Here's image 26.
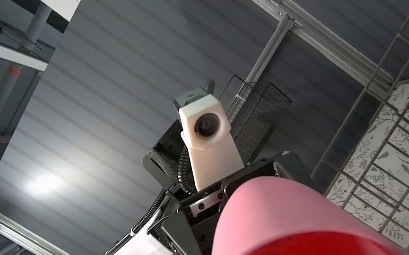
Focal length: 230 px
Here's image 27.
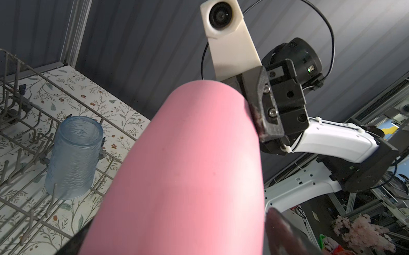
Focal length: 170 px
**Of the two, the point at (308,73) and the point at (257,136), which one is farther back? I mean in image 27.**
the point at (308,73)

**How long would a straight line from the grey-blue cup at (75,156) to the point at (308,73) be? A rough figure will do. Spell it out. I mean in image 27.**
fourteen inches

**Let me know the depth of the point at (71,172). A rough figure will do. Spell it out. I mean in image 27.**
eleven inches

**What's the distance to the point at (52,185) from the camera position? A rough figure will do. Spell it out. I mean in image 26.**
thirty inches

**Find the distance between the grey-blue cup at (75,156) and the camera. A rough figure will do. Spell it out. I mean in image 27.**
ten inches

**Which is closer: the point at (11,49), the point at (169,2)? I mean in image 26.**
the point at (169,2)

